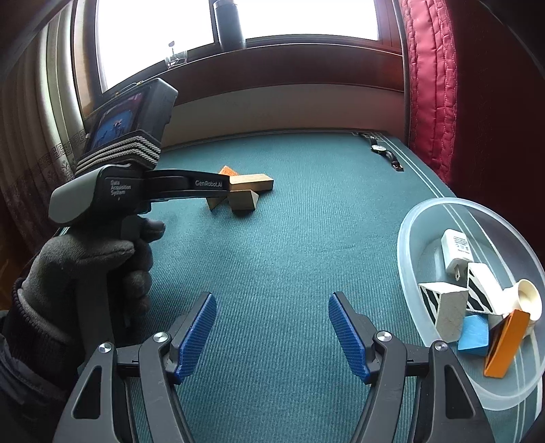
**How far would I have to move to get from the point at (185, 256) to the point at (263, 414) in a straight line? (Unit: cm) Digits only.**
16.0

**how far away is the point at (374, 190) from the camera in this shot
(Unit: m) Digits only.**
0.250

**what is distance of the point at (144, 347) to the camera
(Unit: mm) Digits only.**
64

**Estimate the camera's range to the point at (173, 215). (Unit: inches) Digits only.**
10.0

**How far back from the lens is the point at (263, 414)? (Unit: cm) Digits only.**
9.4

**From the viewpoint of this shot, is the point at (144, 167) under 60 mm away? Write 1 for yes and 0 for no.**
0

